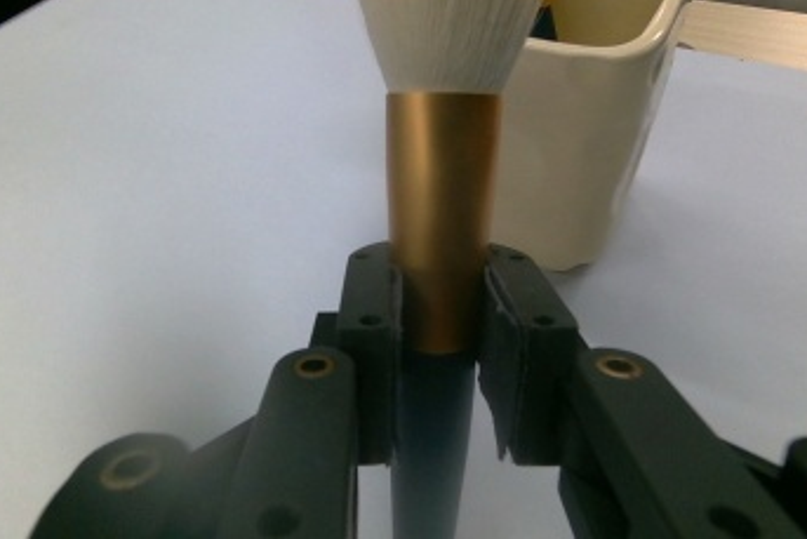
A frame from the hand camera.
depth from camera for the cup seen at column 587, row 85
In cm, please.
Somewhere near 14.6 centimetres.
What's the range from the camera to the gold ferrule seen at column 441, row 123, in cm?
Roughly 7.9 centimetres.
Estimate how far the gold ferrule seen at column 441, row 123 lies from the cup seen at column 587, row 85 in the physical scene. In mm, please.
The distance is about 88 millimetres.
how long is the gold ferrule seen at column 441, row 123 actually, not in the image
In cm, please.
It's 4.5 centimetres long.
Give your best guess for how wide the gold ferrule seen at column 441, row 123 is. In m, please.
I'd estimate 0.016 metres.
